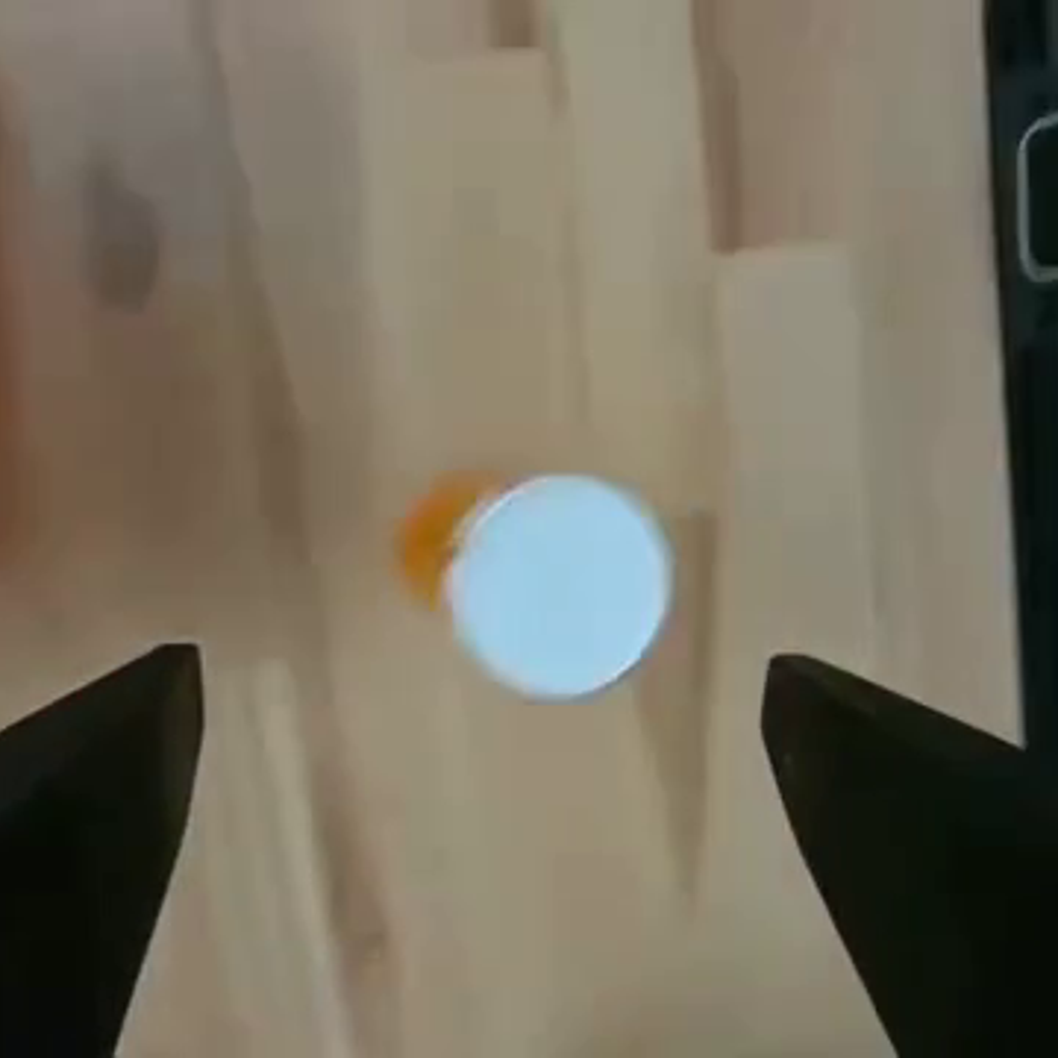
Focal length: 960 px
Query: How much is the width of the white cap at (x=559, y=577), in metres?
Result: 0.045 metres, roughly.
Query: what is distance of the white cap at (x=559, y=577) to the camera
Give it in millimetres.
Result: That's 189 millimetres.
